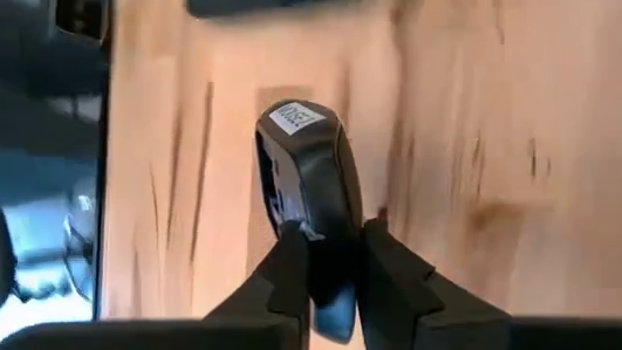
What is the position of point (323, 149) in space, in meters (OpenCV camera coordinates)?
(0.003, -0.007, 0.099)

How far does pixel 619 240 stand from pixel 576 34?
8.5 cm

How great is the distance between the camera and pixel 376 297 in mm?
79

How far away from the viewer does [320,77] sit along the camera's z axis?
224mm

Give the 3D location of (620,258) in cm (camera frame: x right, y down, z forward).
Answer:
(12.1, 3.3, 15.1)

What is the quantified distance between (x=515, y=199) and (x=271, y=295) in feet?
0.47

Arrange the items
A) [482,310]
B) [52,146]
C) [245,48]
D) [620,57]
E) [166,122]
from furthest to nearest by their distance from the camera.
1. [52,146]
2. [166,122]
3. [245,48]
4. [620,57]
5. [482,310]

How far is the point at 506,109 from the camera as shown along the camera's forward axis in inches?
6.79

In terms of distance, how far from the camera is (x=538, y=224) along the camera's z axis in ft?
0.54

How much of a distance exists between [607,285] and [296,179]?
0.14m

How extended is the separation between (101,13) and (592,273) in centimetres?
40.3

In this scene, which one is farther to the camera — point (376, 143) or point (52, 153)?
point (52, 153)

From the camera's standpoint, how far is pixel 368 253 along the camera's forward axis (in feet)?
0.28

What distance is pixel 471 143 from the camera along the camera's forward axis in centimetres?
18.0

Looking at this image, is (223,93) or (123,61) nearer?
(223,93)

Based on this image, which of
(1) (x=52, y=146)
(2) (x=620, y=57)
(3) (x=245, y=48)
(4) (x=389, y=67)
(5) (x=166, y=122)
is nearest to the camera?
(2) (x=620, y=57)

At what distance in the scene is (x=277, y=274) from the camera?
0.07 m

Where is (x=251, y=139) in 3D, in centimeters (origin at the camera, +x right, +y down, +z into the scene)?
(-4.0, -2.3, 25.1)

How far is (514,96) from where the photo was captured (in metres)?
0.17

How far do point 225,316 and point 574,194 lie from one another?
6.31 inches

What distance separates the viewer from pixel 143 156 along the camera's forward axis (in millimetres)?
314

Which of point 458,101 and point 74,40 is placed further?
point 74,40

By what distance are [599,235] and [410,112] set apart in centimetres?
9.5
